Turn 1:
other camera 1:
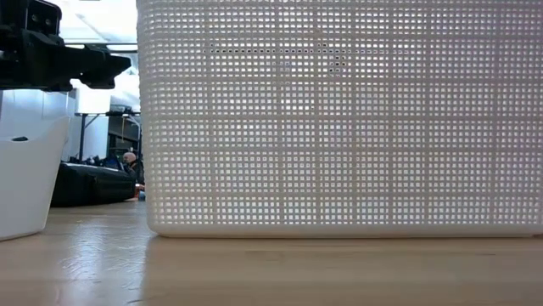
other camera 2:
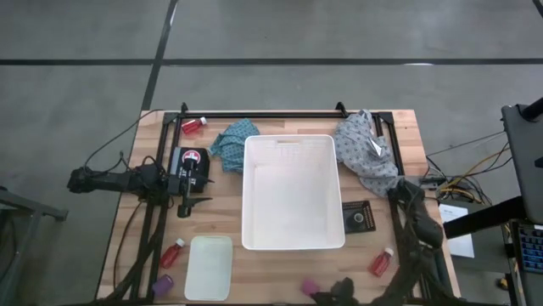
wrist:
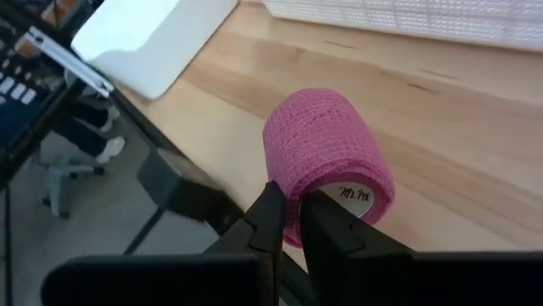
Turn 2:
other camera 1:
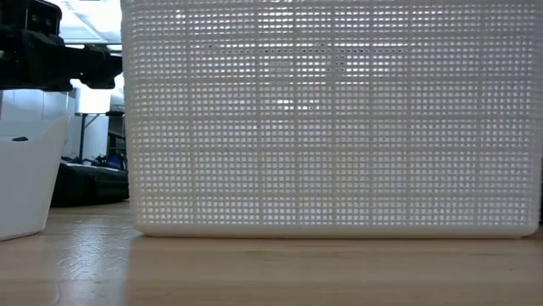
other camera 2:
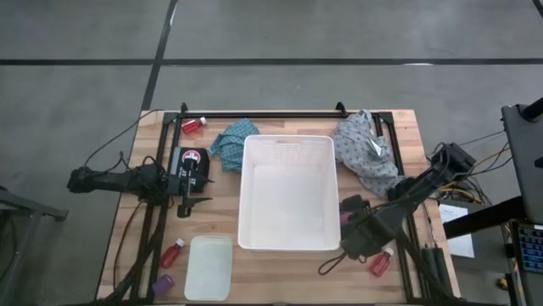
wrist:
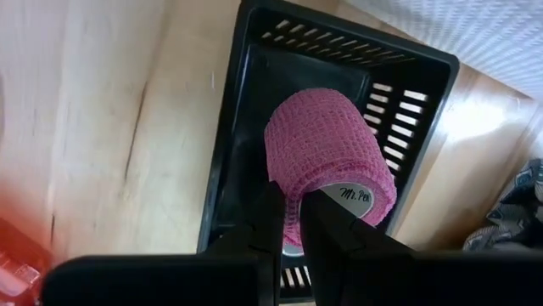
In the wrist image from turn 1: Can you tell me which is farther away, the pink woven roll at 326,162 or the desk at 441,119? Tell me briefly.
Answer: The desk is the more distant one.
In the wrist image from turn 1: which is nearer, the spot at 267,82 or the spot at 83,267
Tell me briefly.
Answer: Closer: the spot at 83,267
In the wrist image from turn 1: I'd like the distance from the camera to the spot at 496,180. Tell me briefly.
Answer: About 137 mm.
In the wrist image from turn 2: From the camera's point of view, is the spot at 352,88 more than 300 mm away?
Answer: no
